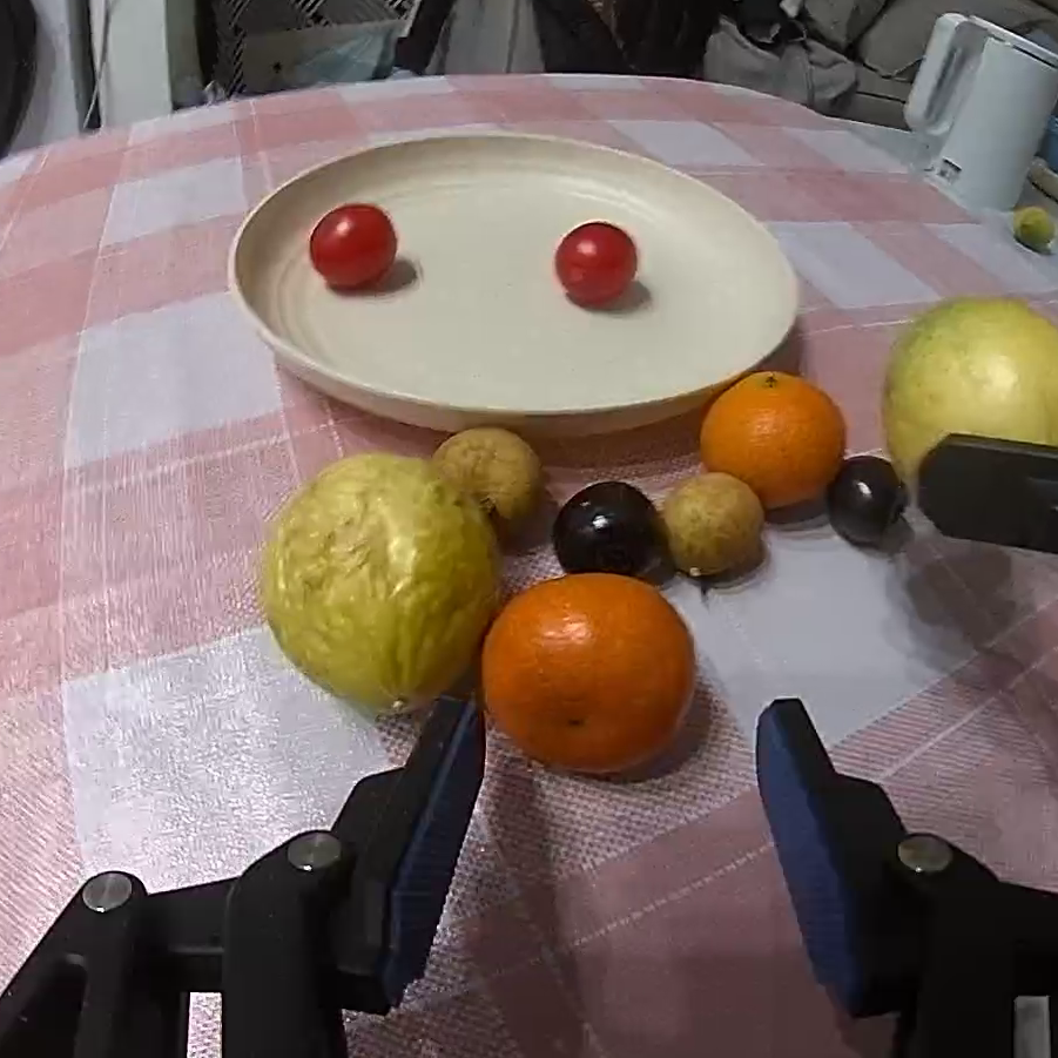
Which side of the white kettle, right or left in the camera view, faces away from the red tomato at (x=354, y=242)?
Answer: right
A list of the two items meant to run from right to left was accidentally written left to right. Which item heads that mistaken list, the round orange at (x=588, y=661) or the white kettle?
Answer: the round orange
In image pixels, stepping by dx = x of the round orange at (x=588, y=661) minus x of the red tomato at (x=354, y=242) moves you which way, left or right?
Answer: right
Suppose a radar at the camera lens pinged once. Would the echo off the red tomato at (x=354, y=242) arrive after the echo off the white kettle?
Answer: no
